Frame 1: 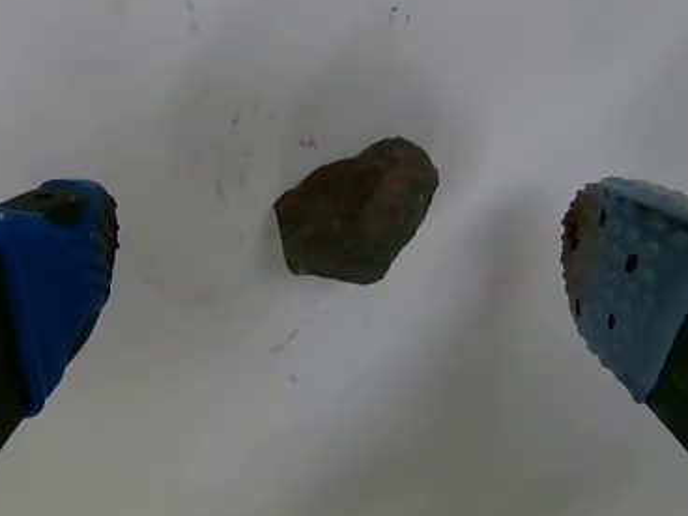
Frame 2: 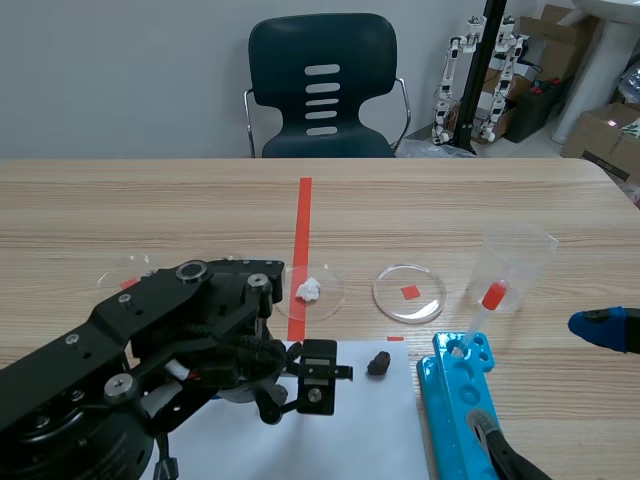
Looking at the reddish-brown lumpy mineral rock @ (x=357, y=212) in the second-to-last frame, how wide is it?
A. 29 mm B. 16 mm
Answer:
A
